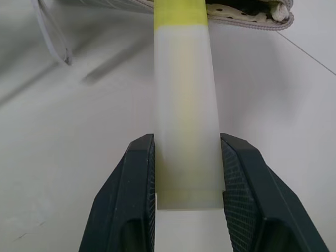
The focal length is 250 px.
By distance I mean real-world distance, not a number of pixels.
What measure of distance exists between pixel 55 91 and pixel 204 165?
0.145 m

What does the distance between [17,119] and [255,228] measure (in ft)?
0.554

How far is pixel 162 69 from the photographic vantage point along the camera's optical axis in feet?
0.318

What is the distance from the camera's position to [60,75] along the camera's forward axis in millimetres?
191

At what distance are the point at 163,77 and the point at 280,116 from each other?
140 mm

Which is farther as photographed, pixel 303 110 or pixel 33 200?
pixel 303 110

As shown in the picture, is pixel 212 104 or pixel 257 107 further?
pixel 257 107

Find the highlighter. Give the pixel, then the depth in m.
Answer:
(185, 93), 0.094 m

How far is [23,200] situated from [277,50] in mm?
247

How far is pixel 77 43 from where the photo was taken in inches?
8.16

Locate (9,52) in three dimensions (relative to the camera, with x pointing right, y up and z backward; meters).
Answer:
(-0.127, 0.059, -0.191)

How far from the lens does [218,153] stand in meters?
0.086

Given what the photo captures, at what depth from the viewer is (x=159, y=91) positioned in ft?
0.310

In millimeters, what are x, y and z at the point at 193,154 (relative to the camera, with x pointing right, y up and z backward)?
(9, -10, -86)

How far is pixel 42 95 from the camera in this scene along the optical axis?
0.180 meters

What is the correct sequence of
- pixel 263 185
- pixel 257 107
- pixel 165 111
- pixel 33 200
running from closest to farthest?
pixel 263 185, pixel 165 111, pixel 33 200, pixel 257 107

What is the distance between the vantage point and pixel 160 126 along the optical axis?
0.294ft

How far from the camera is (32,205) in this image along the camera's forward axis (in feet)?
0.473
